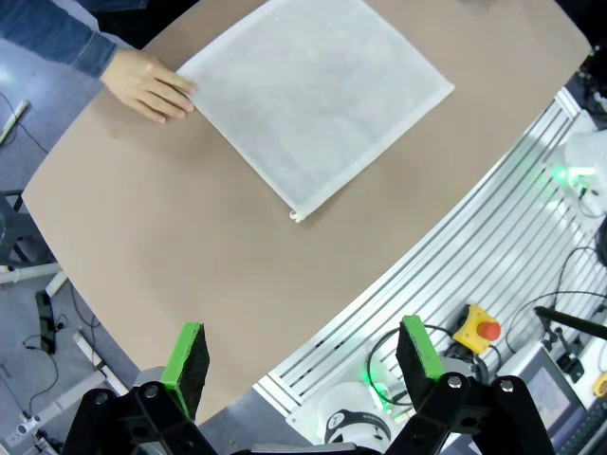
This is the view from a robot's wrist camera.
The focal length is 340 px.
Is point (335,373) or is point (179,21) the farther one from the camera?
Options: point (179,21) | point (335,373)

point (335,373)

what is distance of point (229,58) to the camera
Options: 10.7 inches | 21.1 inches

21.1 inches

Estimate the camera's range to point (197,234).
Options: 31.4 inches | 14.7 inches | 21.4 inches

21.4 inches

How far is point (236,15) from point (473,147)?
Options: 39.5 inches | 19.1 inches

19.1 inches

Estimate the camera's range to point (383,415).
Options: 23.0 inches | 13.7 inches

23.0 inches

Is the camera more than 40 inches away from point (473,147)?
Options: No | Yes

No

